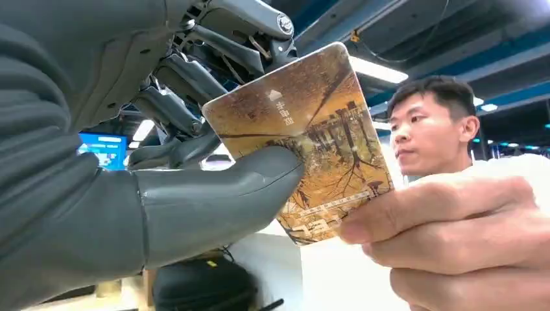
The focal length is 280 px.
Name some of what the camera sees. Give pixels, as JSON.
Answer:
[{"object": "card", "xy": [305, 138]}]

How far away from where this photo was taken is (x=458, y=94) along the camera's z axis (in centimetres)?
58.9
